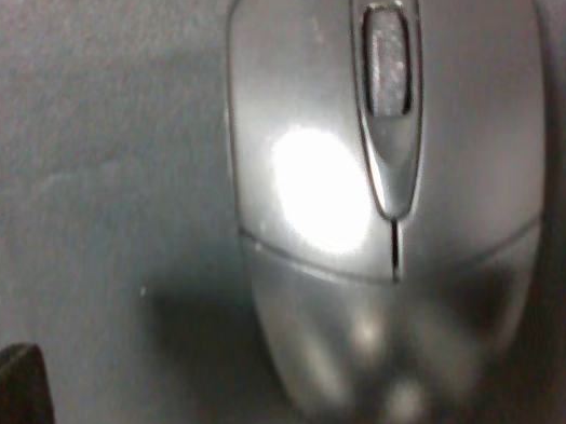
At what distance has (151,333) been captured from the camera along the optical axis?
0.557 feet

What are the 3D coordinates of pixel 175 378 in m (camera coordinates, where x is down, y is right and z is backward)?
(0.044, -0.028, -0.174)

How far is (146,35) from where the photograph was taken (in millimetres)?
146

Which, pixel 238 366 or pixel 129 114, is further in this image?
pixel 238 366

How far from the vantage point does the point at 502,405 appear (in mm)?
175

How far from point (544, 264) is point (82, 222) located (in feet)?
0.372

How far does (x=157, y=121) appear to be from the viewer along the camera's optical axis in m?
0.152

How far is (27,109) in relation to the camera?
0.497ft

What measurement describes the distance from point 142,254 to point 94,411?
0.049m

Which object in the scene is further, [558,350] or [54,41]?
[558,350]

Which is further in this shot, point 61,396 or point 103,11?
point 61,396

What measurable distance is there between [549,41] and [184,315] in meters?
0.107

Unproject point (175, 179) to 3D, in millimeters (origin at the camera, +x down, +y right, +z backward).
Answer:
(-8, -26, -157)

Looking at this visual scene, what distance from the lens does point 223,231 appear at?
0.161 metres

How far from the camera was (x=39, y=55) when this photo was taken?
0.148 m

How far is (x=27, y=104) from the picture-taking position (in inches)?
5.95

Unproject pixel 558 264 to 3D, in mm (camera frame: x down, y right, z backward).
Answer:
(13, 68, -161)

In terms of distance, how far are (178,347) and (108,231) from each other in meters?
0.036

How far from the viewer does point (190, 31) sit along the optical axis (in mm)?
146
